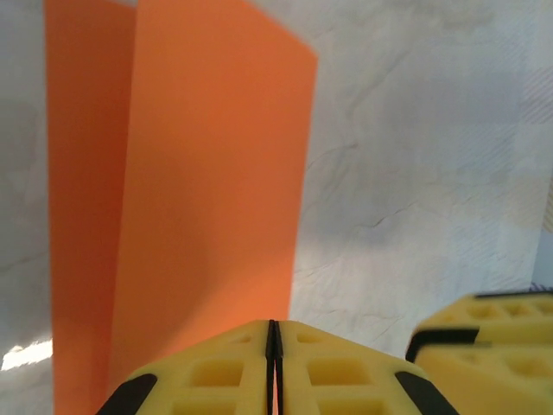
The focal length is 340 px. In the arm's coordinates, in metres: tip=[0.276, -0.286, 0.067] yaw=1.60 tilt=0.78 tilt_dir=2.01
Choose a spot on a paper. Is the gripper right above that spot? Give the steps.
Paper: pixel (207, 189)
Spot straight below the gripper: (188, 287)
Offset right in the image ≈ 0.009 m
Offset up in the image ≈ 0.036 m
Image right, in the arm's axes = (cos(yaw), sin(yaw)) = (cos(1.60), sin(1.60)) = (-0.029, 1.000)
Image up, in the arm's axes = (-sin(yaw), cos(yaw)) = (-1.000, -0.029)
Move = offset right × image right + offset up × image up = 0.009 × (-0.029, 1.000) + 0.036 × (-1.000, -0.029) = (-0.036, 0.008) m
Target = tip + move = (0.276, -0.286) + (-0.036, 0.008) = (0.240, -0.278) m
Length of the move = √((-0.036)² + 0.008²) = 0.037 m
Lined up (within 0.02 m)? 0.037 ≥ 0.02, so no
